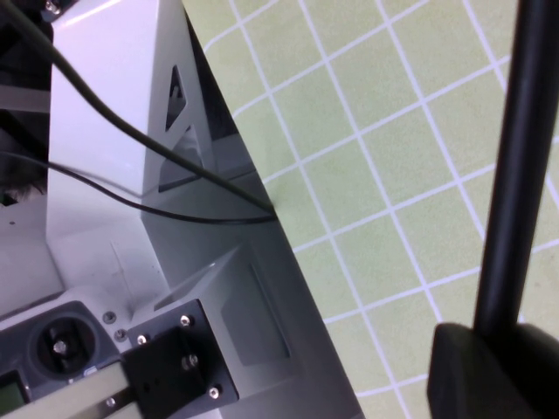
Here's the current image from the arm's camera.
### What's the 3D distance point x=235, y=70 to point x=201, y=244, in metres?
0.263

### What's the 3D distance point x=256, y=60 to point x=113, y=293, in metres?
0.308

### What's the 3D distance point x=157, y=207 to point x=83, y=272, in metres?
0.110

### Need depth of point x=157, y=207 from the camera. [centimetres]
51.3

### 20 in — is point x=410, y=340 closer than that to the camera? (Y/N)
Y

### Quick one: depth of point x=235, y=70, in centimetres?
33.0

